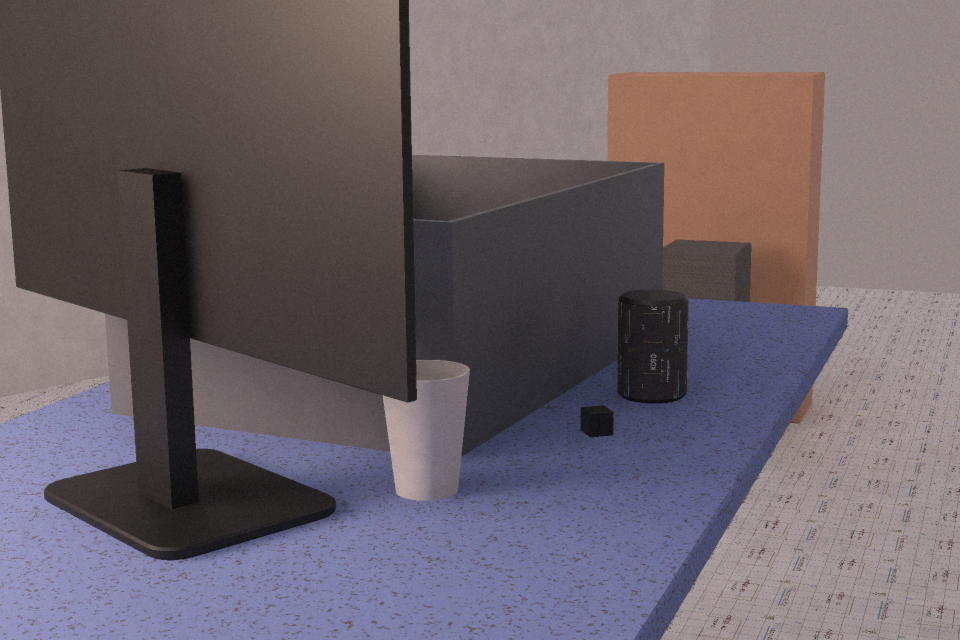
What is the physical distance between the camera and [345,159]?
91.9 cm

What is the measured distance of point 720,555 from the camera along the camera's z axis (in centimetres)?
284.7

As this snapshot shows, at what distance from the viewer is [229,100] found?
101.3 cm

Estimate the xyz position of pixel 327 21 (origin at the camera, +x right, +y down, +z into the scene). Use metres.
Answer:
(-0.101, -0.197, 0.911)

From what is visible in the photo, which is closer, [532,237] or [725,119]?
[532,237]

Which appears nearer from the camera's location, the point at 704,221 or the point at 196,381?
the point at 196,381

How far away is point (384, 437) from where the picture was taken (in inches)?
51.01

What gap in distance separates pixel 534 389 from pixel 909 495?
6.683 ft

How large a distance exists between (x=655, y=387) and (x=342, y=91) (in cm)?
64.0

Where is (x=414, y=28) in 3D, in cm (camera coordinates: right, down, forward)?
(-24.4, -108.4, 513.6)

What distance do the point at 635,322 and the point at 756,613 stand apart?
1297 mm

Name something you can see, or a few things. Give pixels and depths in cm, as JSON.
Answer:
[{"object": "can", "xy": [652, 346], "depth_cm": 143.7}, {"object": "monitor", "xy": [214, 223], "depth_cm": 105.3}]

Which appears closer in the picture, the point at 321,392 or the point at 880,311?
the point at 321,392

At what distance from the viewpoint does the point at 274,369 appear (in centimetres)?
133.6

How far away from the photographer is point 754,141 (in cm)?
368.2

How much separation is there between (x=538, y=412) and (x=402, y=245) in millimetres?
566

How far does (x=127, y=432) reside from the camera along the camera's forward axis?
1368 mm

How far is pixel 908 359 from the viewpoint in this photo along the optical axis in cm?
451.0
